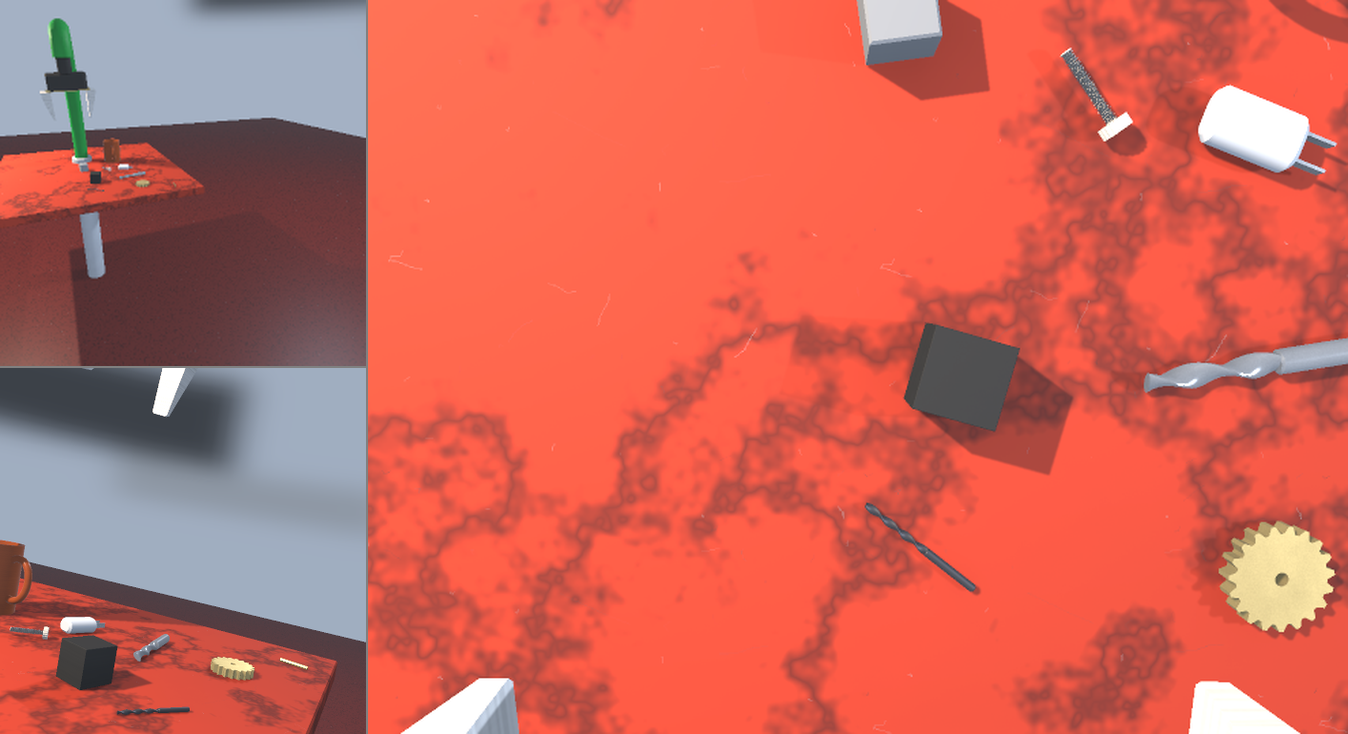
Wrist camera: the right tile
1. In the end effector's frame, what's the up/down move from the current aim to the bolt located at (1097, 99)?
up 10.8 cm
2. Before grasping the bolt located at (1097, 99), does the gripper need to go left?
no
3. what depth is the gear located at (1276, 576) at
37.9 cm
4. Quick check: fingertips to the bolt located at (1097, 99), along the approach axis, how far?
26.7 cm
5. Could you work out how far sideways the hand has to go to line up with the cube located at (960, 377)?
right 4.4 cm
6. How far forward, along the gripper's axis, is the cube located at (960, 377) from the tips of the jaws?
21.6 cm
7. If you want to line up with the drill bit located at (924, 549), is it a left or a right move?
right
